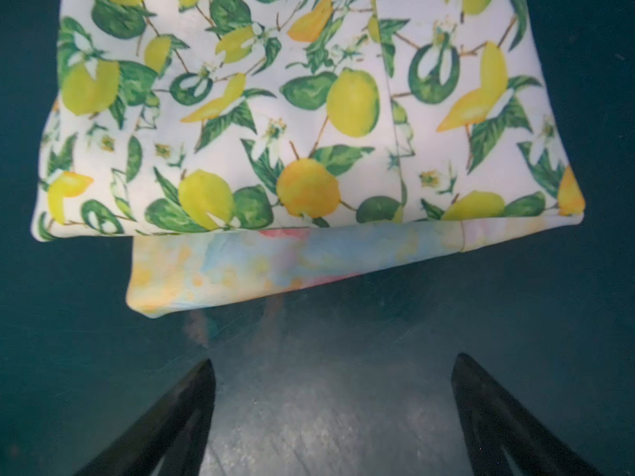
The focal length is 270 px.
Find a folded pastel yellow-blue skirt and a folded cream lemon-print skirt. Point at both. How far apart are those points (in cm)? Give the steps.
Folded pastel yellow-blue skirt: pixel (274, 264), depth ≈ 12.9 cm
Folded cream lemon-print skirt: pixel (307, 116), depth ≈ 11.1 cm
Difference across the image ≈ 6.2 cm
Depth difference = 12.9 − 11.1 = 1.8 cm
Distance = √(difference across the image² + depth difference²) = √(6.2² + 1.8²) = 6.5 cm
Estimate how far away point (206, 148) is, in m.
0.113
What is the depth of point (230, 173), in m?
0.111
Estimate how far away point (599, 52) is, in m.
0.157
